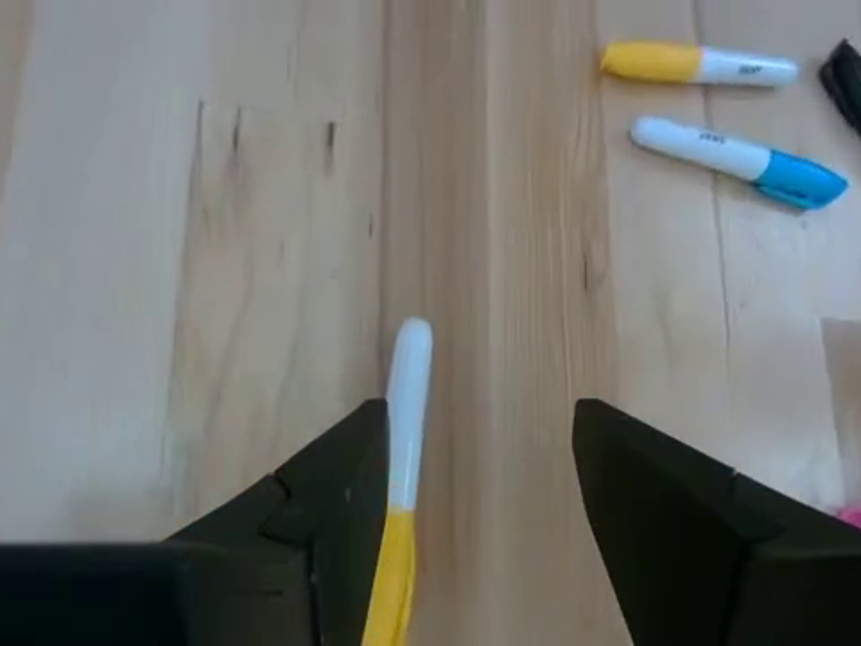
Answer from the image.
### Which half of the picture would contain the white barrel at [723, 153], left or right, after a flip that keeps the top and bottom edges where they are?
Left

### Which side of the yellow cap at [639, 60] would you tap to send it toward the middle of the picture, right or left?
Right

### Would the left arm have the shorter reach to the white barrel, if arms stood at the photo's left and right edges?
No

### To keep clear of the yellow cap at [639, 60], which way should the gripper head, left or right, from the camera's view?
Left

